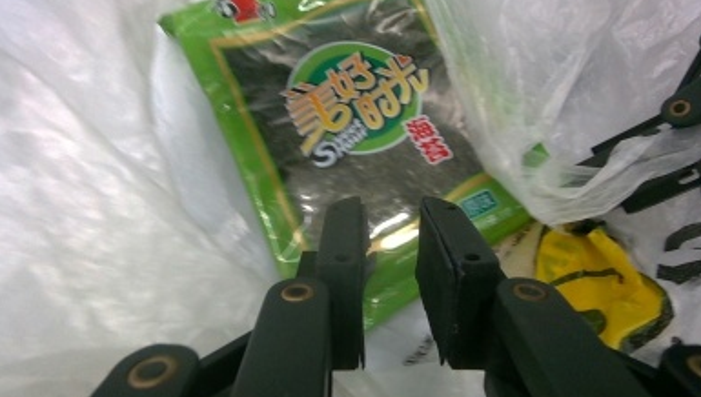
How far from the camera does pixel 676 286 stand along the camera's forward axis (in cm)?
15.5

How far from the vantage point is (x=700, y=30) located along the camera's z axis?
194 millimetres

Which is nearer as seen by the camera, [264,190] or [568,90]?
[264,190]

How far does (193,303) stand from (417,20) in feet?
0.483

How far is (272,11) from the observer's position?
0.538ft

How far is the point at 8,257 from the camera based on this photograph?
0.463 ft

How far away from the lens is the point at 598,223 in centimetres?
15.9

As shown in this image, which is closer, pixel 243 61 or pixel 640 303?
pixel 640 303

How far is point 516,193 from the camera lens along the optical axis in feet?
0.507

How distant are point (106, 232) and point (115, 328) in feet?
0.116

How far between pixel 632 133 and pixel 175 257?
0.173 meters

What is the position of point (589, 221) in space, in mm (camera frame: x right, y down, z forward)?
(97, 9, 159)

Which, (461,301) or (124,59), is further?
(124,59)

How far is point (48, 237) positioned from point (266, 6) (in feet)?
0.402

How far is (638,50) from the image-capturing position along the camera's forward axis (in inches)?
7.56

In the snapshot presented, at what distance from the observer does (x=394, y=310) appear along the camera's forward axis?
127mm

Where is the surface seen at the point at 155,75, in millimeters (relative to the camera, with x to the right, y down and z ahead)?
(-82, -52, 167)

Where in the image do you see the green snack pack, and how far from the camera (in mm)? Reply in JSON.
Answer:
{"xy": [350, 124], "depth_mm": 157}
